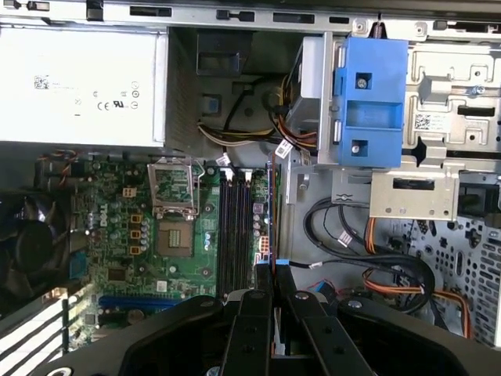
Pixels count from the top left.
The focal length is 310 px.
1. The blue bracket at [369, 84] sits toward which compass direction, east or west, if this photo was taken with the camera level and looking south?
west
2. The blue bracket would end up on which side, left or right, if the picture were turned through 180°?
left
